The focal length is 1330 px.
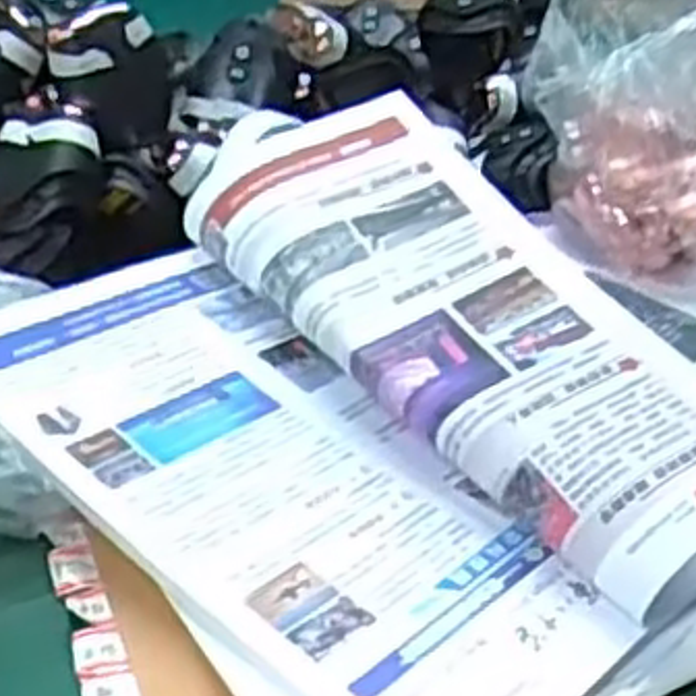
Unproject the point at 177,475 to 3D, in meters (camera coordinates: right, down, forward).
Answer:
(-0.063, 0.047, 0.494)

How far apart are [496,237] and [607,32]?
0.257 meters

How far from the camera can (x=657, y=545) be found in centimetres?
41.8

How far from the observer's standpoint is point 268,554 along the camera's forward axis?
46.5cm

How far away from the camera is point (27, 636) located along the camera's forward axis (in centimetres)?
46.9

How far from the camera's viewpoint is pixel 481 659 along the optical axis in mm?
425

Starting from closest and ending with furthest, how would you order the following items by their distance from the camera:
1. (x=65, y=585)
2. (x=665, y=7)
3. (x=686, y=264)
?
(x=65, y=585) < (x=686, y=264) < (x=665, y=7)

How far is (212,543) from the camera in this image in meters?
0.468

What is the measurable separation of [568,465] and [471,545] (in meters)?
0.050

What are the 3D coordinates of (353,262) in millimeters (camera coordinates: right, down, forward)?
(2, -35, 546)

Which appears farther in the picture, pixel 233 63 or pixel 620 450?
pixel 233 63

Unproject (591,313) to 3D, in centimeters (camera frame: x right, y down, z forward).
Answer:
(9.2, -1.3, 50.2)

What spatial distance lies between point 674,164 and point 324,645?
1.000 feet

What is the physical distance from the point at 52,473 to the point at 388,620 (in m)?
0.135

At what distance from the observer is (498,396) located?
0.477 meters

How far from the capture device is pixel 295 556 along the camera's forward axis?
46.5 cm

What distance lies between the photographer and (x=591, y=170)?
0.627 metres

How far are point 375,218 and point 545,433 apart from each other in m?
0.143

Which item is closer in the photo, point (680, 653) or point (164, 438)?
point (680, 653)

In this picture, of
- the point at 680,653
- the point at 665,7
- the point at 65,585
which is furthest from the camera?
the point at 665,7

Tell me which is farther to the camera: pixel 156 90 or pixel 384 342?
pixel 156 90

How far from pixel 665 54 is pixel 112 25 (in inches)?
10.16

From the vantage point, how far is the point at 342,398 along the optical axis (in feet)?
1.761
